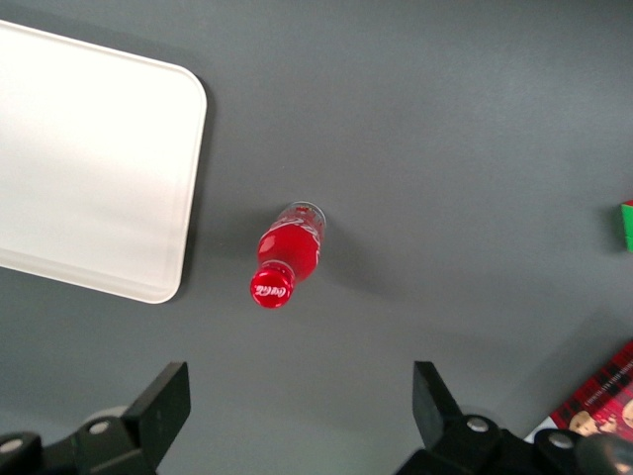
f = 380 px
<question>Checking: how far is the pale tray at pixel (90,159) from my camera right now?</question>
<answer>about 41.8 cm</answer>
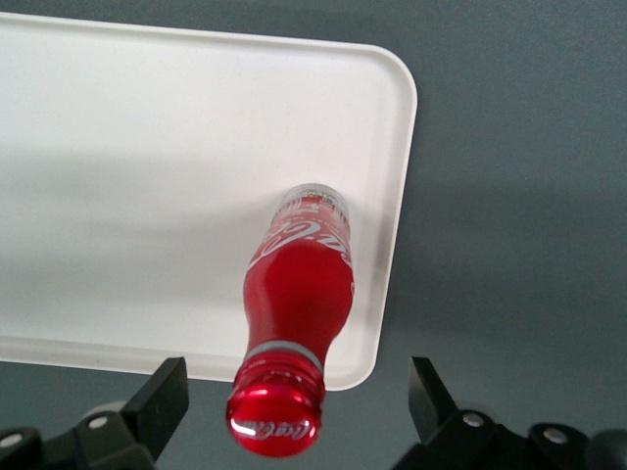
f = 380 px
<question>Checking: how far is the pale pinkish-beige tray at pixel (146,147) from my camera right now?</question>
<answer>about 26.3 cm</answer>
